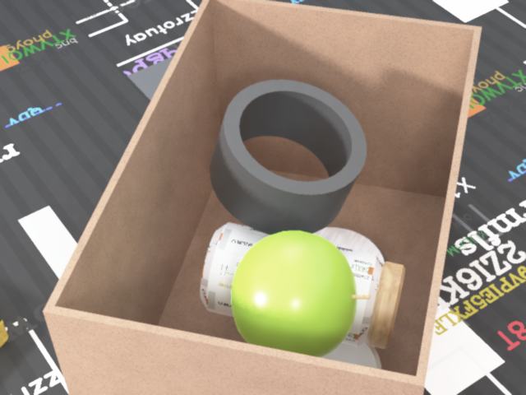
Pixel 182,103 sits 67.1 cm from the camera.
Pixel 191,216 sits 74.5 cm from the camera.
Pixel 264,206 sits 60.9 cm from the camera.
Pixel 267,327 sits 53.5 cm from the camera.
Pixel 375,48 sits 69.5 cm from the camera.
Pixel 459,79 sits 69.5 cm from the camera.
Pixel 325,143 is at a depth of 66.6 cm.
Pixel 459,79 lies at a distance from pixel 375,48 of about 6.5 cm.
